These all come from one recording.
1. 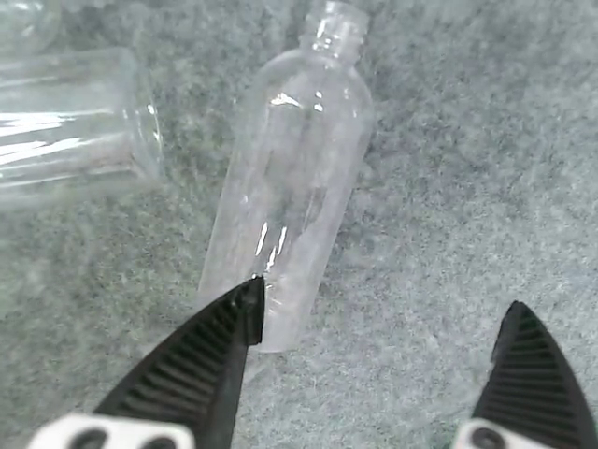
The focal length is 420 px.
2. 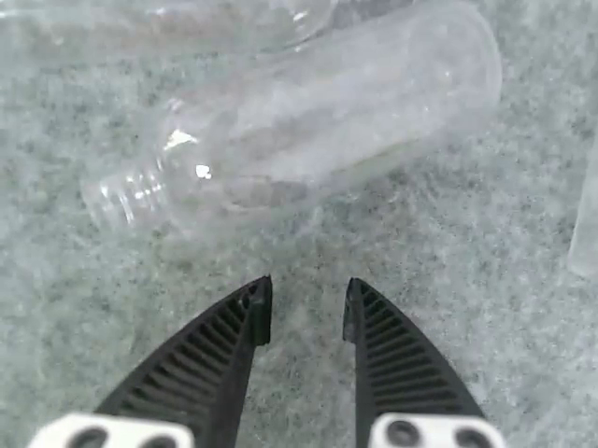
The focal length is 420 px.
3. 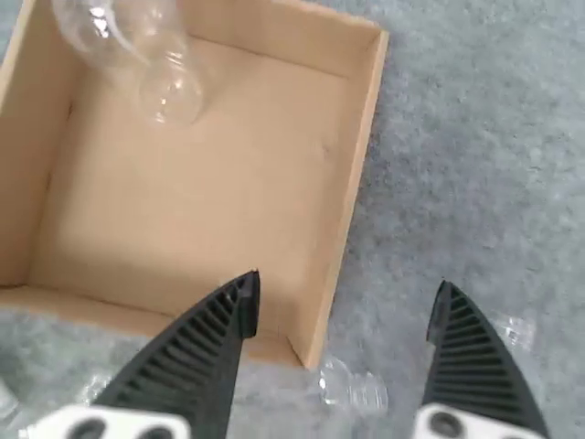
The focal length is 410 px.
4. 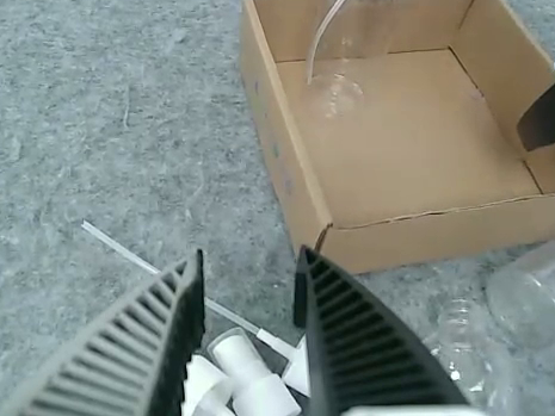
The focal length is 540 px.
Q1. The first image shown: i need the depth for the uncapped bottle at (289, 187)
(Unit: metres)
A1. 0.165 m.

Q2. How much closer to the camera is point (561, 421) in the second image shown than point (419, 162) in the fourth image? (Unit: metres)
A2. 0.228 m.

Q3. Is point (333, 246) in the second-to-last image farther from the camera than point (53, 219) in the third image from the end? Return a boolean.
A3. True

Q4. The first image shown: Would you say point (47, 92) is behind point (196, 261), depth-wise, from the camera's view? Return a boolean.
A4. False

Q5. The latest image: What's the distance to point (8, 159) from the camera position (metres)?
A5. 0.327 m.

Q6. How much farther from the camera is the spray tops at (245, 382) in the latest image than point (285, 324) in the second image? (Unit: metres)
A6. 0.121 m.

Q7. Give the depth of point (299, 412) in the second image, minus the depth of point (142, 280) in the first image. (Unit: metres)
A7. -0.036 m.

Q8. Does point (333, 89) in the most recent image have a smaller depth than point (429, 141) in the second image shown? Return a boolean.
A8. False

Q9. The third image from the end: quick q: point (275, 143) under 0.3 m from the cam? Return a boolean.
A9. True

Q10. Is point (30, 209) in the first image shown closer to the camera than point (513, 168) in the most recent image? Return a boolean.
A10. True

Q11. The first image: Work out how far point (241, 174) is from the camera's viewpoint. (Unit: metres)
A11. 0.163 m.

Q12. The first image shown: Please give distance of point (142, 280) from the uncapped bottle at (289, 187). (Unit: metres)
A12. 0.070 m.

